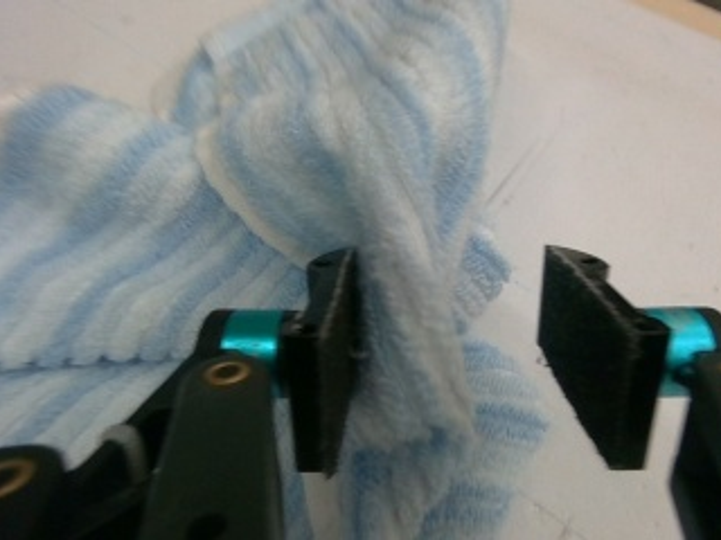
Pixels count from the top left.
What's the z-distance of the spot at pixel <390, 356> from the camera?
[a] 96 millimetres [b] 205 millimetres [c] 441 millimetres [d] 45 millimetres
[a]
i need the depth for the spot at pixel <557, 59>
[a] 233 millimetres [b] 450 millimetres
[a]
What depth does the camera see the spot at pixel <701, 446> at?
[a] 61 millimetres [b] 207 millimetres [c] 380 millimetres [d] 112 millimetres
[a]
